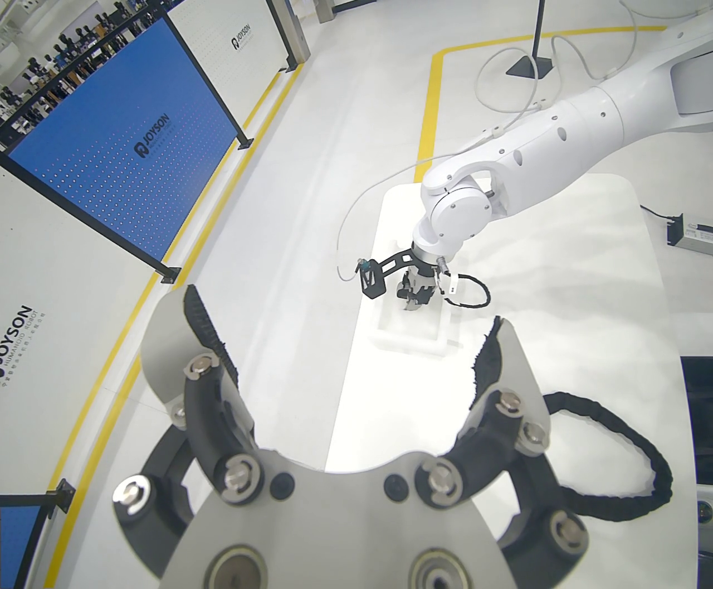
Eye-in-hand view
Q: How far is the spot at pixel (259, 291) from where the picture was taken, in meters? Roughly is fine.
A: 1.61 meters
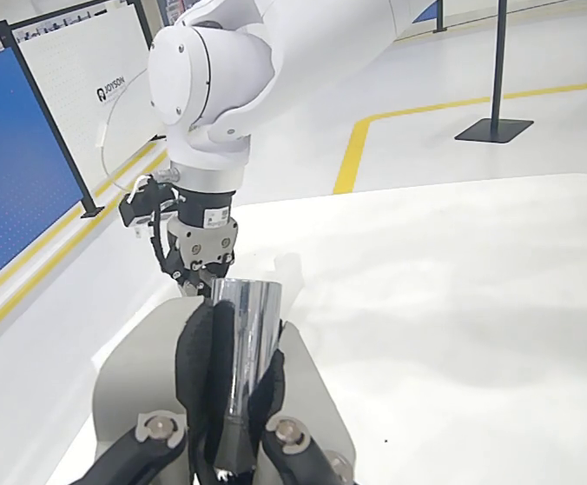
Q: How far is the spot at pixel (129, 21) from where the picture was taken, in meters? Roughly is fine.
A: 3.42 meters
